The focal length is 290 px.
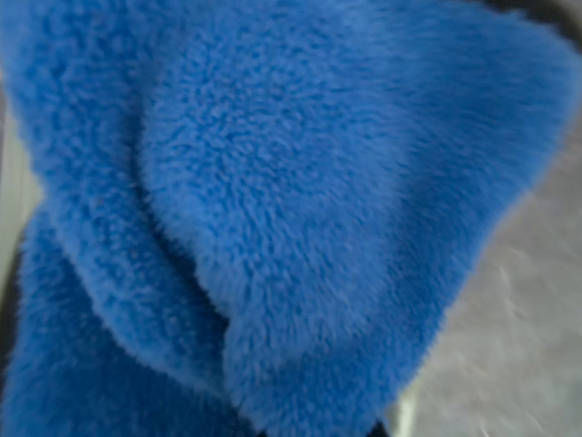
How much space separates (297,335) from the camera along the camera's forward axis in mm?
66

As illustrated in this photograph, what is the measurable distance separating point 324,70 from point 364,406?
0.073 m

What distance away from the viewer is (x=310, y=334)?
0.216ft

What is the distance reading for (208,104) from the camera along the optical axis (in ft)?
0.210

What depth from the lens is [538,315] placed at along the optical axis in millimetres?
120

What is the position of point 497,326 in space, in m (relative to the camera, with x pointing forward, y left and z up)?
(0.121, -0.091, -0.044)

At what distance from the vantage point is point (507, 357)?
4.82 inches

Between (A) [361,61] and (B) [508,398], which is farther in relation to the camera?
(B) [508,398]

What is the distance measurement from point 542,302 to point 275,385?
12.6cm

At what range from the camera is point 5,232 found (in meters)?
0.123

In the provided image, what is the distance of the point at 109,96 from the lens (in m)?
0.065

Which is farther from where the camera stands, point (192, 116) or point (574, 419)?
point (574, 419)

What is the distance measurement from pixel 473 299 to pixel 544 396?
56mm

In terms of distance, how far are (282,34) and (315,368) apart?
0.070 m

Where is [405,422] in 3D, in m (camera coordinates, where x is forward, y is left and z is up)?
(0.128, -0.051, -0.084)

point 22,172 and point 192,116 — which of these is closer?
point 192,116

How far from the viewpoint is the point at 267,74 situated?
6.4cm

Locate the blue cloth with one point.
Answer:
[284,173]
